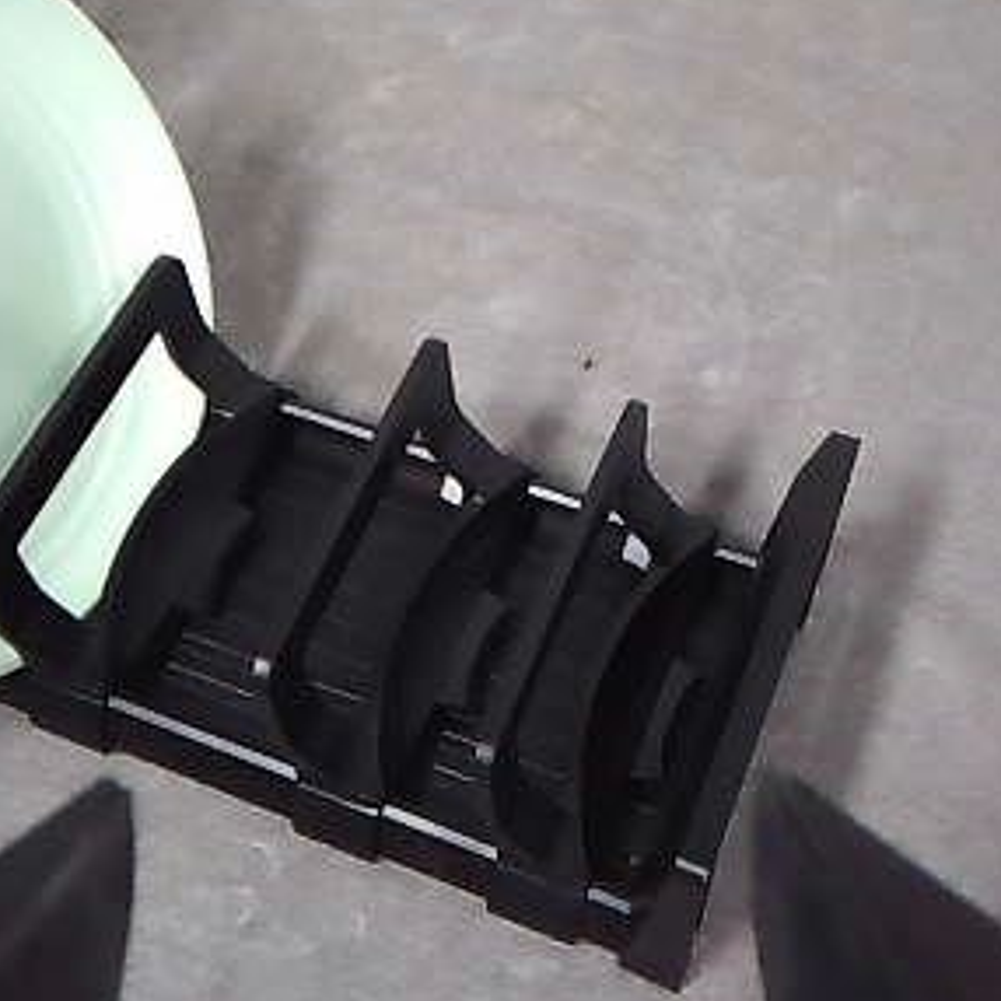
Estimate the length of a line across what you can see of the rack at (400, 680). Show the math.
Real size ~ 18.8 cm
Opposite edges: (20, 462), (763, 712)
Size in the image = sqrt((763 - 20)**2 + (712 - 462)**2) = 784 px
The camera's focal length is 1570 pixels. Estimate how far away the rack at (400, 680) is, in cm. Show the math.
Depth = focal length * real size / size in the image = 1570 * 18.8 / 784 = 37.6 cm
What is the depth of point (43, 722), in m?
0.428
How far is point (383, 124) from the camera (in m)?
0.554
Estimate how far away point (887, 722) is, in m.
0.421
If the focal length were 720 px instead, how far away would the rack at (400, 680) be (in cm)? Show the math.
Depth = focal length * real size / size in the image = 720 * 18.8 / 784 = 17.3 cm
